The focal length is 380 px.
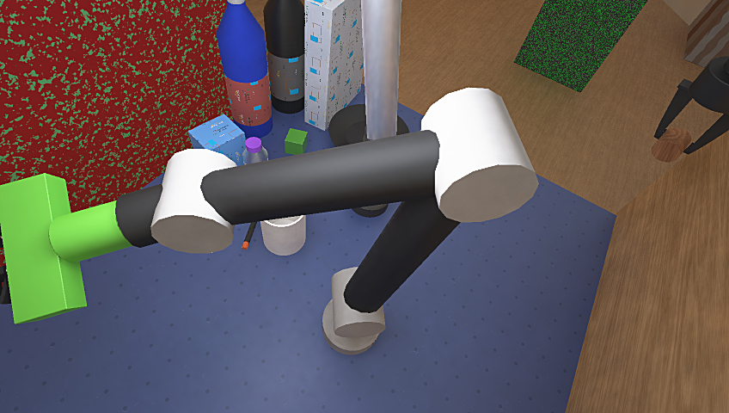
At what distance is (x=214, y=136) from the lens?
72.7cm

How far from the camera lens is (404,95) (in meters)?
2.064

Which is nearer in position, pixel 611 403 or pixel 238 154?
pixel 611 403

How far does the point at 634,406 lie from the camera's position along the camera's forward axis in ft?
1.592

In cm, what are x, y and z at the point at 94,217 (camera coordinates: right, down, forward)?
(-26.4, 1.1, 37.2)

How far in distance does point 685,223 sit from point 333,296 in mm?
570

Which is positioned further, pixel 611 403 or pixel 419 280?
pixel 419 280

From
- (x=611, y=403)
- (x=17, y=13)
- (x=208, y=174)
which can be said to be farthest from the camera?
(x=17, y=13)

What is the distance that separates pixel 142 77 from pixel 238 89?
0.407 m

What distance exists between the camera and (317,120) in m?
0.908

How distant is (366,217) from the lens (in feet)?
2.594

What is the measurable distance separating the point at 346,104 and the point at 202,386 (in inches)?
27.35

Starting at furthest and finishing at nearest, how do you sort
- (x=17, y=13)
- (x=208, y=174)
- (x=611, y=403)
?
(x=17, y=13)
(x=611, y=403)
(x=208, y=174)

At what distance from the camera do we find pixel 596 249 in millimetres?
826

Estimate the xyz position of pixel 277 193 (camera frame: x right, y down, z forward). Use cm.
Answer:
(-7.8, -1.2, 34.0)

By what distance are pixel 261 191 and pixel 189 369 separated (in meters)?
0.404

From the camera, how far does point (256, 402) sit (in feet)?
1.891

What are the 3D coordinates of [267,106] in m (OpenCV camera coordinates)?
(-0.212, -0.220, 0.834)

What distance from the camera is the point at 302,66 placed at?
853mm

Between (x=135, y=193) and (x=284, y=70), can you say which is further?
(x=284, y=70)

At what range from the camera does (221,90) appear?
4.156 feet

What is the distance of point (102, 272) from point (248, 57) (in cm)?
46.2

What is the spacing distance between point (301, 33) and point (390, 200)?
59.8cm
